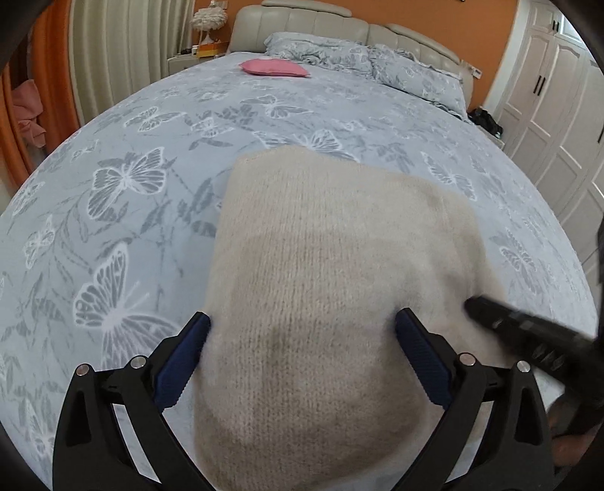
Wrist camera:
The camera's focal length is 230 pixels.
The grey-blue butterfly-print cover at 151,181 sits 21.9 centimetres from the camera.
Along the camera's viewing axis, the pillows at 362,60 are 94.4 centimetres out.
A string stretched from the pink folded cloth at 274,68 to the grey-blue butterfly-print cover at 151,181 would measure 67.1 centimetres.
In this image, the depth of the pink folded cloth at 274,68 is roughly 62.3 centimetres.
The depth of point 126,132 is 28.7 centimetres.
A straight line from point 296,339 to the pillows at 362,60 would be 139.0 centimetres long.
The picture puts point 230,243 at a depth of 13.7 centimetres.
The estimated distance from point 338,91 to point 471,170 is 44.9 centimetres.
